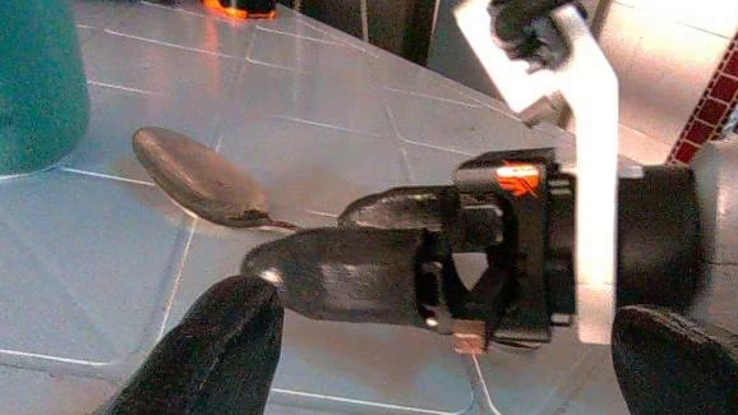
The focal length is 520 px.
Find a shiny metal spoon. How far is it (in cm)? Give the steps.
Location: (206, 185)
Edges: (134, 135), (271, 229)
Size in the image = sqrt((271 - 134)^2 + (229 - 135)^2) = 166 px
Actual size ≈ 6.9 cm
Depth = focal length * actual size / size in the image = 520 * 6.9 / 166 = 21.6 cm
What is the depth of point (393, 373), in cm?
17.5
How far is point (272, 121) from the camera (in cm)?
32.1
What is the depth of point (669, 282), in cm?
13.4
